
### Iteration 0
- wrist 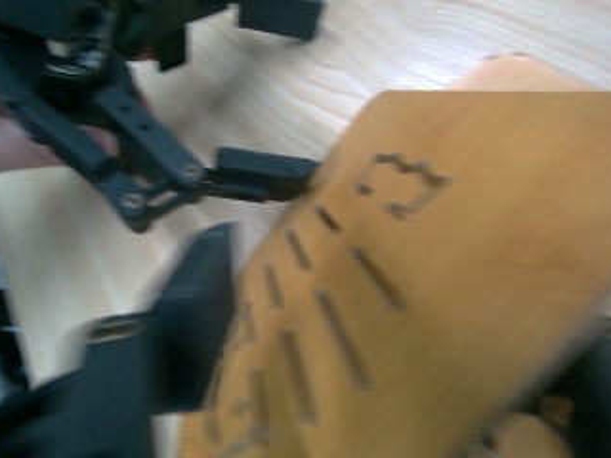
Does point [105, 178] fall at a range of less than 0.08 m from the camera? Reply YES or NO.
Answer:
NO

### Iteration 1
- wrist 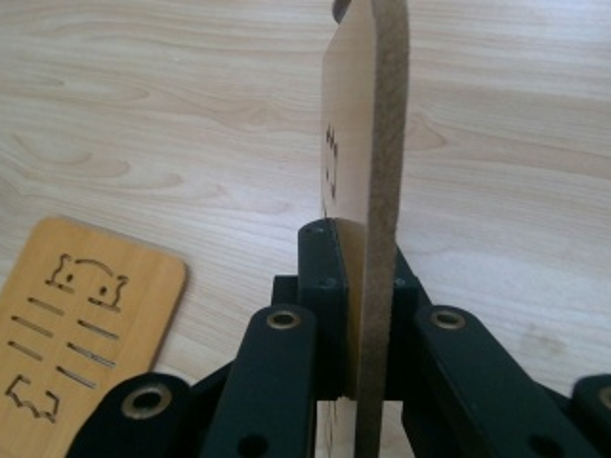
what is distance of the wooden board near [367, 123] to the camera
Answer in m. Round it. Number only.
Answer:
0.06
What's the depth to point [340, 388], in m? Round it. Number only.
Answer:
0.08
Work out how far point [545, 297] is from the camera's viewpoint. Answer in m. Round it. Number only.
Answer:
0.20
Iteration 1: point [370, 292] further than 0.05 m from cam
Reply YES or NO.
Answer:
YES
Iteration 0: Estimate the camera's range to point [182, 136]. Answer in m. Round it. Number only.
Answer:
0.24
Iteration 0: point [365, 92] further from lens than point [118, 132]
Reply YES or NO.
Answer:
YES
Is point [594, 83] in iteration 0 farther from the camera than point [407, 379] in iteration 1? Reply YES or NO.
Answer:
YES
